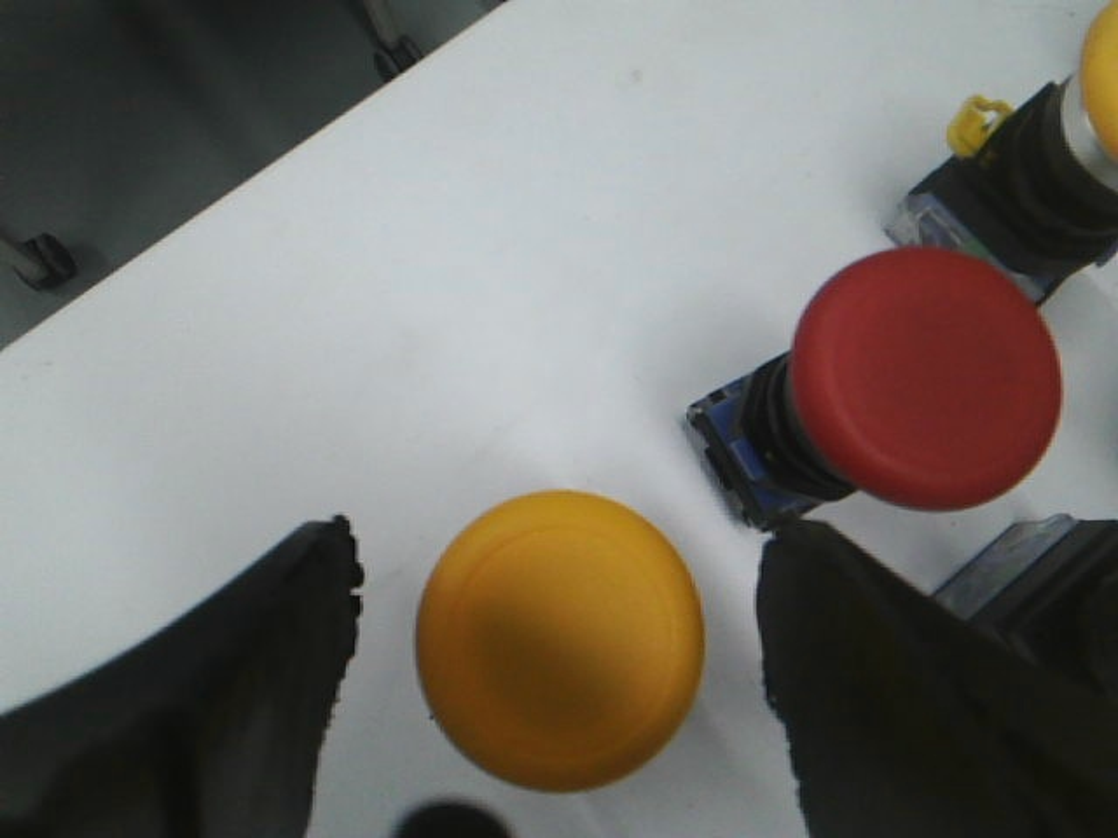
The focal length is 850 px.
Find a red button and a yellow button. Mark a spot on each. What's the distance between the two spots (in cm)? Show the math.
Red button: at (926, 367), depth ≈ 12.1 cm
Yellow button: at (561, 624), depth ≈ 11.1 cm
Gap in the image plane ≈ 6.1 cm
Depth gap = 12.1 − 11.1 = 1.0 cm
Straight-line distance = √(gap in the image plane² + depth gap²) = √(6.1² + 1.0²) = 6.2 cm
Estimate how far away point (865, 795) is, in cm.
8.8
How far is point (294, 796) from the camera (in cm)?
9.4
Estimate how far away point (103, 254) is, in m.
0.954
